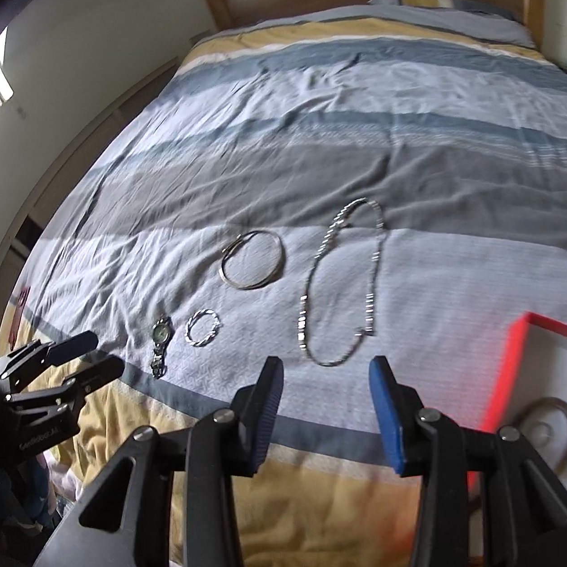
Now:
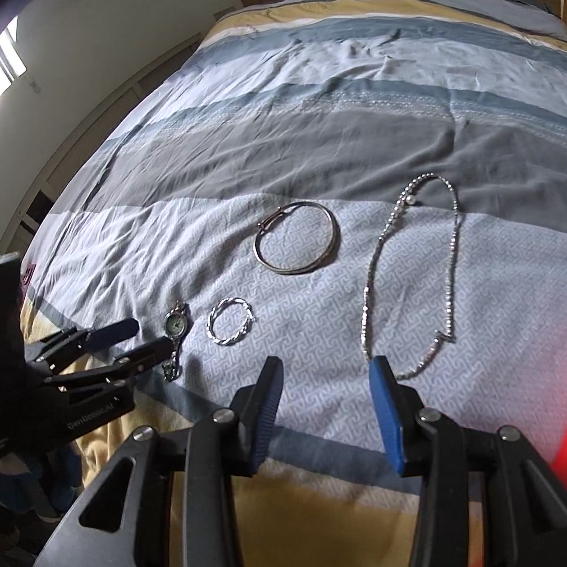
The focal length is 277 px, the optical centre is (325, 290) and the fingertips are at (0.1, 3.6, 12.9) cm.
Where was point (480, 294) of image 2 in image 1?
[397, 296]
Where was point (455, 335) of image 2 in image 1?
[376, 330]
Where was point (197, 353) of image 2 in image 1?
[178, 354]
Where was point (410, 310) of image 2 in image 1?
[338, 312]
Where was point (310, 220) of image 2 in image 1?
[263, 245]
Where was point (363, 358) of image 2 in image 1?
[301, 351]
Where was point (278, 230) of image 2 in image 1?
[239, 255]
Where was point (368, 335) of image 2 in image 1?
[305, 332]
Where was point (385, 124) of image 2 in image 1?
[330, 156]
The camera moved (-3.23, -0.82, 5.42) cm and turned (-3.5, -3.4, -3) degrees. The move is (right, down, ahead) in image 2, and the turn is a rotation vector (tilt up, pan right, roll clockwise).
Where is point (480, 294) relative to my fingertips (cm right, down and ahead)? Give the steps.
Same point in image 1: (397, 296)
Lens distortion: too large to triangulate
Depth by eye: about 16.9 cm
Right of the camera: about 10.6 cm
Down from the camera: about 0.3 cm
Offset = (right, down, depth) - fingertips = (10.6, 0.3, 16.9) - (0.1, 3.6, 12.9) = (10.5, -3.3, 4.0) cm
Between the fingers? no
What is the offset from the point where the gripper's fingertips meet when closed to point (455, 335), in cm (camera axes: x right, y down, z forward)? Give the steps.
Same point in image 1: (376, 330)
Lens distortion: too large to triangulate
Depth by eye: about 16.3 cm
Right of the camera: about 8.4 cm
Down from the camera: about 2.9 cm
Offset = (right, down, depth) - fingertips = (8.4, 2.9, 16.3) - (0.1, 3.6, 12.9) = (8.3, -0.7, 3.4) cm
Between the fingers? no
